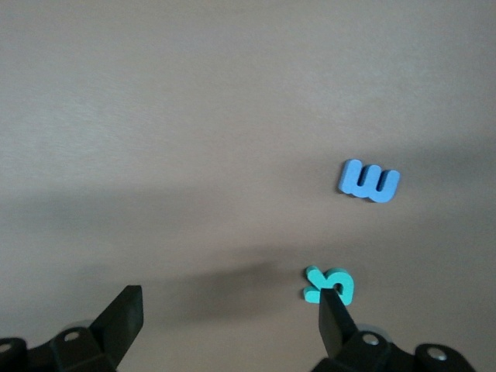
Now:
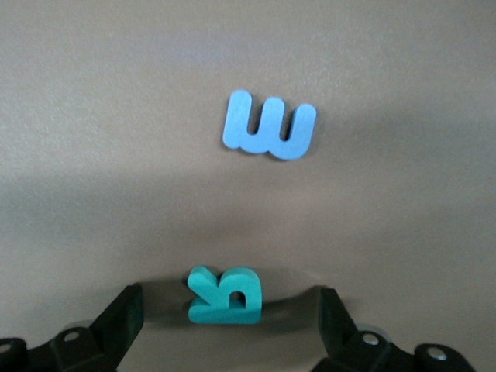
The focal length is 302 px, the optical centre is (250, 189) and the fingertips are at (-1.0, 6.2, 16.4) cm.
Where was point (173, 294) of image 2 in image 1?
[293, 283]
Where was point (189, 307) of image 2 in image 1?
[304, 292]
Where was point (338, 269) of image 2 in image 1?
[401, 273]
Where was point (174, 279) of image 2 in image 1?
[295, 273]
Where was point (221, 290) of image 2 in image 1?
[328, 282]
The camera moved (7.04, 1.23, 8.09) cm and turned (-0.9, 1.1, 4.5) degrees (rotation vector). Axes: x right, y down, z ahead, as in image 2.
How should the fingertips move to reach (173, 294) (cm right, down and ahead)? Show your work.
In image 1: (293, 283)
Lens distortion: small
Corrected for the turn = (293, 283) rotated by (0.9, -1.1, -4.5) degrees = (294, 274)
Parallax in x = 294 − 173 = 121 px
Pixels from centre = 294 − 250 = 44 px
Depth = (focal length × move right − pixels from centre × move ahead) / parallax = (302 × 7.04 − 44 × 8.09) / 121 = (2126.08 − 355.96) / 121 = 1770.12 / 121 = 14.6 cm
Right of the camera = (x − centre x) × depth / focal length = (173 − 250) × 14.6 / 302 = -3.7 cm
Down from the camera = (y − centre y) × depth / focal length = (294 − 189) × 14.6 / 302 = 5.1 cm
From the fingertips = (right, down, depth) − fingertips = (-3.7, 5.1, 14.6) − (-1.0, 6.2, 16.4) = (-2.7, -1.1, -1.8) cm
If I closed now, would that point be between the fingertips? maybe
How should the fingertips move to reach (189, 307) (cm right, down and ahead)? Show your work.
In image 1: (304, 292)
Lens distortion: small
Corrected for the turn = (304, 292) rotated by (0.9, -1.1, -4.5) degrees = (305, 282)
Parallax in x = 305 − 189 = 116 px
Pixels from centre = 305 − 250 = 55 px
Depth = (focal length × move right − pixels from centre × move ahead) / parallax = (302 × 7.04 − 55 × 8.09) / 116 = (2126.08 − 444.95) / 116 = 1681.13 / 116 = 14.5 cm
Right of the camera = (x − centre x) × depth / focal length = (189 − 250) × 14.5 / 302 = -2.9 cm
Down from the camera = (y − centre y) × depth / focal length = (307 − 189) × 14.5 / 302 = 5.7 cm
From the fingertips = (right, down, depth) − fingertips = (-2.9, 5.7, 14.5) − (-1.0, 6.2, 16.4) = (-1.9, -0.5, -1.9) cm
If I closed now, would that point be between the fingertips? yes
